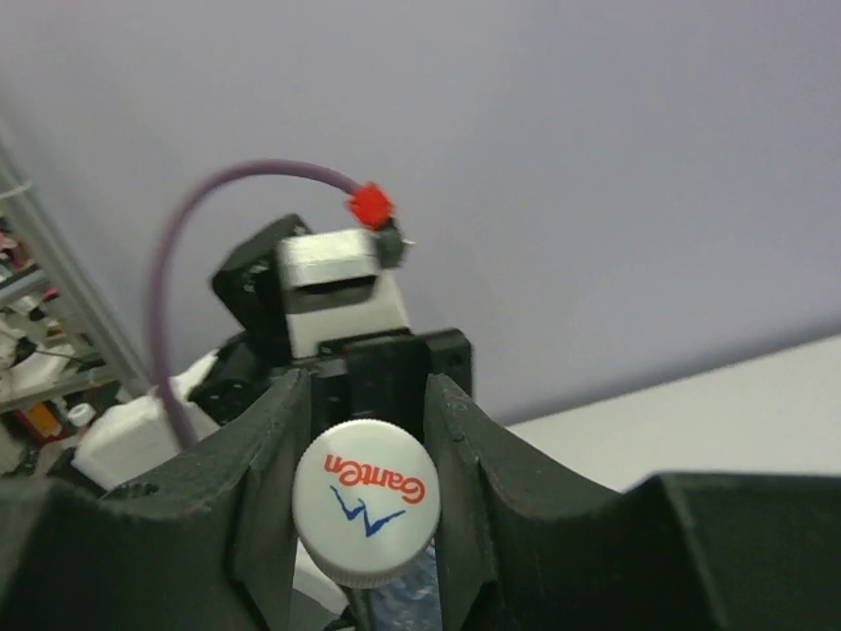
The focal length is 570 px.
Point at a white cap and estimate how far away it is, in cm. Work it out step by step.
Pixel: (364, 479)
Edges: (310, 555), (420, 444)
Apparent size = sqrt((420 - 310)**2 + (555 - 444)**2) = 156 px
Real size ~ 3.2 cm
Distance from the camera = focal length * real size / apparent size = 570 * 3.2 / 156 = 11.7 cm
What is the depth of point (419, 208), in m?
0.658
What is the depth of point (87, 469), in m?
0.489
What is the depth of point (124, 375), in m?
0.716
